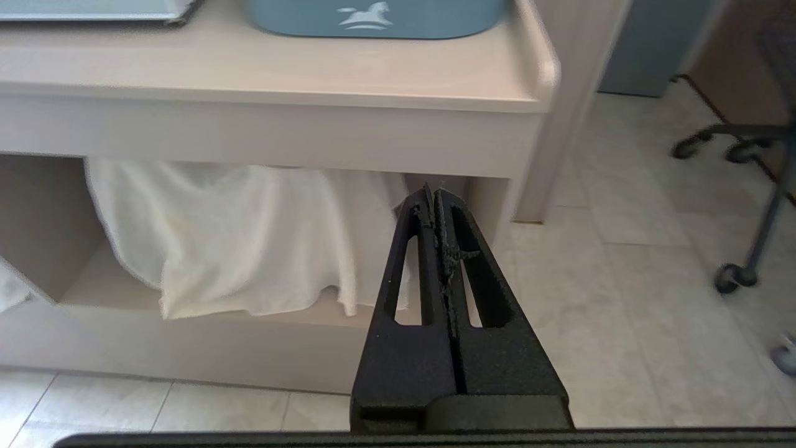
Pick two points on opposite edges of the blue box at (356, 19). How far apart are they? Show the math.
True span ≈ 29.4 cm
Edge pixels: (252, 19), (499, 19)
Apparent span = 499 - 252 = 247 px
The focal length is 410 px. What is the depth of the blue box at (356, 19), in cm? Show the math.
Distance from the camera = focal length × true span / apparent span = 410 × 29.4 / 247 = 48.8 cm
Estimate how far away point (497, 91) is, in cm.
39.2
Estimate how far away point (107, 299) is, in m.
0.80
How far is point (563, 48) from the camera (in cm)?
100.2
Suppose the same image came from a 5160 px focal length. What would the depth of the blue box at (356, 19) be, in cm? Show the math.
Distance from the camera = focal length × true span / apparent span = 5160 × 29.4 / 247 = 614.2 cm
